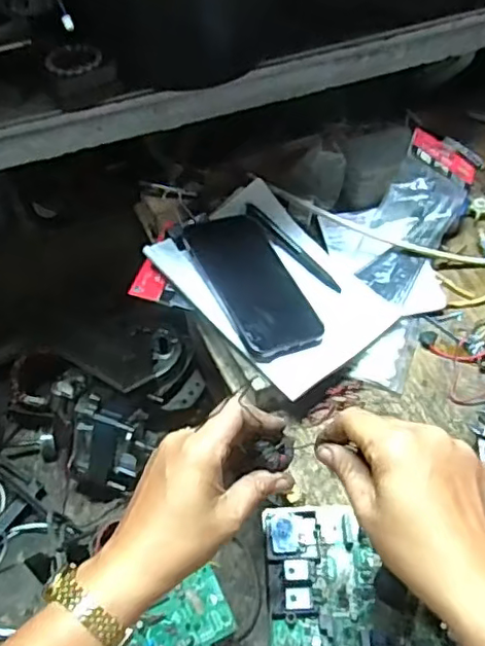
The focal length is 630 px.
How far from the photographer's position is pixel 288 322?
1.895 ft

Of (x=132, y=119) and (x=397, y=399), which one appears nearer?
(x=397, y=399)

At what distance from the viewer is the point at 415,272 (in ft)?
2.153

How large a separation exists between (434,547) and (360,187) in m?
0.460

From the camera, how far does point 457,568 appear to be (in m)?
0.308

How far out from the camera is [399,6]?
0.768 m

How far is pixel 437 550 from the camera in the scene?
0.314 metres

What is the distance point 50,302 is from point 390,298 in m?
0.481

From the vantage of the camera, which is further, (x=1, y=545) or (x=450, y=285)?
(x=1, y=545)

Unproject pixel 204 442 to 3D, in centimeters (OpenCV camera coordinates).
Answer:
(-2.3, 7.4, 37.7)

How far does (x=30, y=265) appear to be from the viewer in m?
0.856

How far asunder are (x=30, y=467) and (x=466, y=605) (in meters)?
0.747

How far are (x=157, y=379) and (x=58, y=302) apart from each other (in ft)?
0.569

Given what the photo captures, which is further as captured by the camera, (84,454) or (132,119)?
(84,454)

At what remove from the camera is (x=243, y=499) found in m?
0.388

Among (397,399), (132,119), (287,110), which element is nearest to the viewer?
(397,399)

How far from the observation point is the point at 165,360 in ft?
2.918

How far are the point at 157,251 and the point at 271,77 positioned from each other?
0.893 feet

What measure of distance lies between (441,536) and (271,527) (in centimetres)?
21.1

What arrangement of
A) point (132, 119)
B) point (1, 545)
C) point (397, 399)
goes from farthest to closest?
point (1, 545) > point (132, 119) > point (397, 399)

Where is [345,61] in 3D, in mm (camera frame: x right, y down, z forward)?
(124, -307, 773)

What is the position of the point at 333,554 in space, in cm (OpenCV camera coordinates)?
(7.4, 19.0, 49.3)

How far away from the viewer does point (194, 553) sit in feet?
1.190
